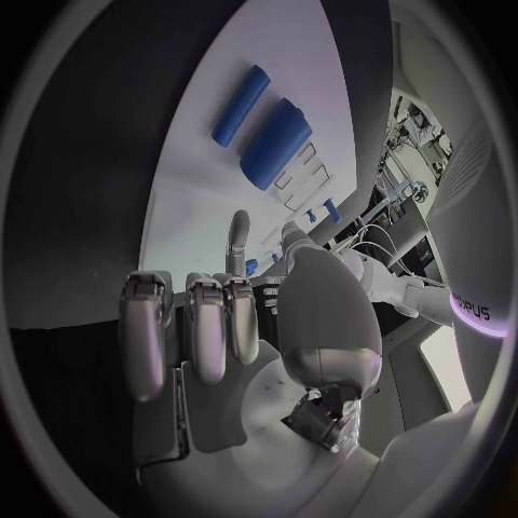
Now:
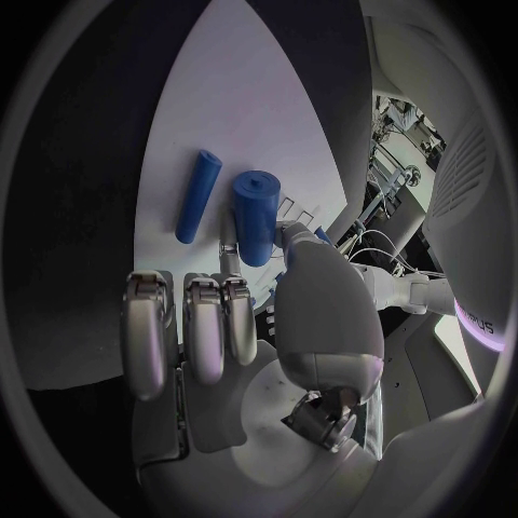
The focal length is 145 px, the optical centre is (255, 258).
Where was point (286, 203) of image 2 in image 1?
[309, 149]
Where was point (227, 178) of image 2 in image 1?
[266, 102]
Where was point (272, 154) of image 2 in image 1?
[305, 99]
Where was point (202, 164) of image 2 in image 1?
[257, 72]
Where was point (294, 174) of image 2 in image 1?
[319, 127]
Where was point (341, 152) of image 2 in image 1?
[359, 127]
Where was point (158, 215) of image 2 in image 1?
[200, 110]
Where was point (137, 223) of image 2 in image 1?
[178, 112]
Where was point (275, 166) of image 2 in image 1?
[306, 112]
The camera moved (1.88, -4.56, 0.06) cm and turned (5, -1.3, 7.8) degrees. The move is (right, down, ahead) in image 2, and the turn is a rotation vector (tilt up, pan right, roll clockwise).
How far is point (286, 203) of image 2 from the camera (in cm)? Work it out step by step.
In image 1: (309, 149)
Lens distortion: too large to triangulate
Depth by eye ≈ 14.1 cm
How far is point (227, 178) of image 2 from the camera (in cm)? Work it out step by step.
In image 1: (266, 102)
Lens distortion: too large to triangulate
Depth by eye ≈ 9.9 cm
